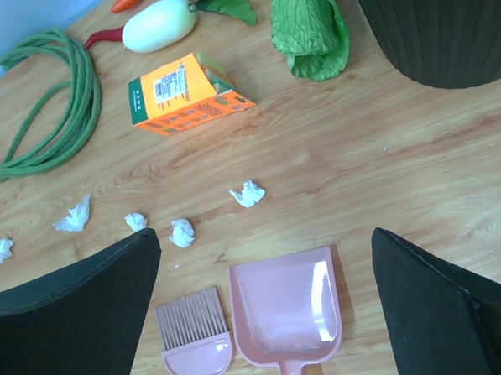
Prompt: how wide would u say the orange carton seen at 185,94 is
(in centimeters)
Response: 8.7

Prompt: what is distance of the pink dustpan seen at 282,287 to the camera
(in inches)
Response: 18.0

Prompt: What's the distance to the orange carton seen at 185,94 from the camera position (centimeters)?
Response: 45.5

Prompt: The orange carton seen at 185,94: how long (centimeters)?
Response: 14.3

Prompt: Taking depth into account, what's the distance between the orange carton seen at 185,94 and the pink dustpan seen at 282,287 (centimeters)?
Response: 27.3

